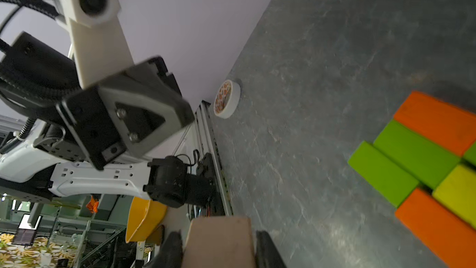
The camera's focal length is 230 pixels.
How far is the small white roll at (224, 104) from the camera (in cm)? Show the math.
Physical span ≈ 9.3 cm
Edge pixels: (219, 117), (235, 81)
Apparent span = √((235 − 219)² + (117 − 81)²) = 39 px
Distance from the camera = focal length × physical span / apparent span = 230 × 9.3 / 39 = 54.8 cm
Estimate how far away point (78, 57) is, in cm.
16.9
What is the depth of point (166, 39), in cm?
65.6
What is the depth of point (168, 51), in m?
0.674
